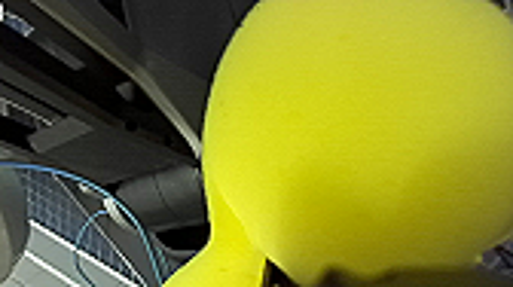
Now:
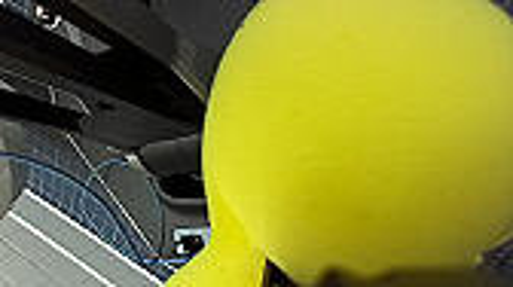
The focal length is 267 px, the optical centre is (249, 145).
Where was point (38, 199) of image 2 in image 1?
[57, 238]
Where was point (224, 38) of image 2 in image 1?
[207, 68]
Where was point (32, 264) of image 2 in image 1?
out of view
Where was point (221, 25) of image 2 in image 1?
[202, 55]
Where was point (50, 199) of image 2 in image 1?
[68, 237]
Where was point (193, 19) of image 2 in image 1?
[173, 51]
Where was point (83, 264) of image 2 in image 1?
out of view
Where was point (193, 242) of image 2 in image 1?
out of view
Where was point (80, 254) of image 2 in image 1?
out of view
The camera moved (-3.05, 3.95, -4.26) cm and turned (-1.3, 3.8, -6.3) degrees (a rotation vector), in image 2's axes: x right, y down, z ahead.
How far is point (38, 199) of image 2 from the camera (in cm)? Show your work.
In image 1: (57, 238)
Lens distortion: small
With the camera's turn undone = (57, 238) rotated by (1.3, -3.8, 6.3) degrees = (21, 212)
Disparity in x = 21 - 38 = -17 px
Pixels from centre = 21 - 249 = -228 px
Depth = (focal length * move right - pixels from centre * move ahead) / disparity = (267 * (-3.05) - (-228) * (-4.26)) / (-17) = (-814.35 - 971.28) / (-17) = -1785.63 / (-17) = 105.0 cm
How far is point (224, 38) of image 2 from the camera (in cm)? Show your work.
In image 1: (207, 68)
Lens distortion: small
With the camera's turn undone = (207, 68) rotated by (1.3, -3.8, 6.3) degrees = (198, 55)
Disparity in x = 198 - 224 = -26 px
Pixels from centre = 198 - 249 = -51 px
Depth = (focal length * move right - pixels from centre * move ahead) / disparity = (267 * (-3.05) - (-51) * (-4.26)) / (-26) = (-814.35 - 217.26) / (-26) = -1031.61 / (-26) = 39.7 cm
